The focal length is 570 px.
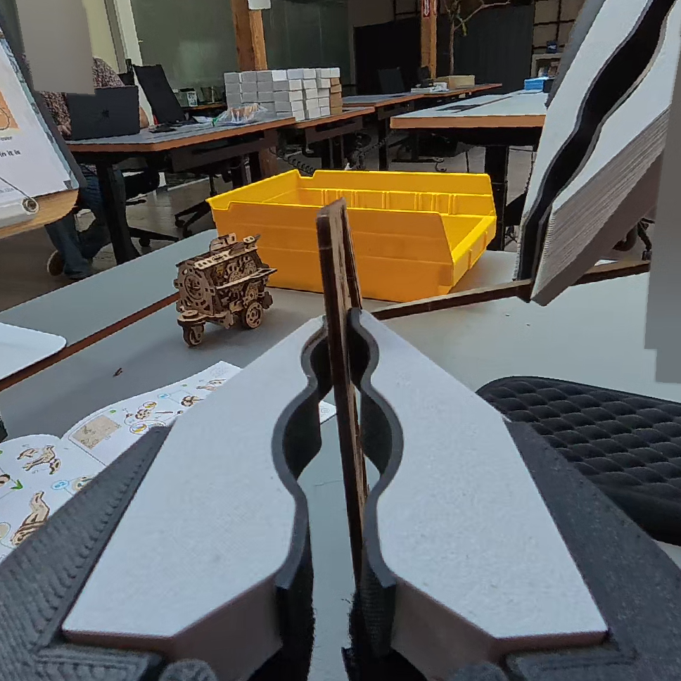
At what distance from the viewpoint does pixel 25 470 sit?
353mm

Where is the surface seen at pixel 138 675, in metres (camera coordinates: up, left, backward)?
(-0.036, 0.022, -0.059)

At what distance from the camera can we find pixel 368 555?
2.84 inches

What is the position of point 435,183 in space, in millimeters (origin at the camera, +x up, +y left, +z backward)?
(204, -125, -752)

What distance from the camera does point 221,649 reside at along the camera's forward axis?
0.215ft

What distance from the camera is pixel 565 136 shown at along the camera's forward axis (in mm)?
172

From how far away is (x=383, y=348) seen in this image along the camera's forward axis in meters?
0.117

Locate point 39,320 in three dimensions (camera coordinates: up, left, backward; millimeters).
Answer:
(21, 333, -632)

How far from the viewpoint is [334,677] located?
235mm

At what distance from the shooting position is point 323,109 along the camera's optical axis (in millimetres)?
3650

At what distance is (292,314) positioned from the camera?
1.991ft

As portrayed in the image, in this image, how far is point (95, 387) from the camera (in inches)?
19.03
